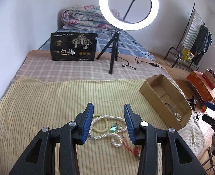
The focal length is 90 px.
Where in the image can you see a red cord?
[131,151]

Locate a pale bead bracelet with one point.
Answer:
(99,128)

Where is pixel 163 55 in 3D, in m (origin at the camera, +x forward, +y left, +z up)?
(1.971, -1.425, 0.772)

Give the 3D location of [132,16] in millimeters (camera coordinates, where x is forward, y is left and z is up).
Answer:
(1263, -445, 1236)

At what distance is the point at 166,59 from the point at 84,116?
2237mm

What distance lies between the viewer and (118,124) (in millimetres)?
277

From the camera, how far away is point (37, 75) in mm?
320

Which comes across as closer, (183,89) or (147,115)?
(147,115)

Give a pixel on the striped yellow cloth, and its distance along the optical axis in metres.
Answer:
(49, 101), 0.267 metres

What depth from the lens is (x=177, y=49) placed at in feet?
5.271

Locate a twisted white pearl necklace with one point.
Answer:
(105, 118)

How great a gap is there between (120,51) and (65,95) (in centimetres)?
55.0

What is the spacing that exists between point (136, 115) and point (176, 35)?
2.523 meters

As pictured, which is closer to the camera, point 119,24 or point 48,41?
point 119,24

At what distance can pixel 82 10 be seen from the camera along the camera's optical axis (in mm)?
729

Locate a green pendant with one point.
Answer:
(113, 128)

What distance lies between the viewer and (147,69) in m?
0.568

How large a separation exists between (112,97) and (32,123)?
0.951 feet

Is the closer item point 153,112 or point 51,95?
point 51,95

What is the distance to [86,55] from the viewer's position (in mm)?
448

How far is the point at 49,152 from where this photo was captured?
0.166 ft

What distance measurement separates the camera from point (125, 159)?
0.204 meters
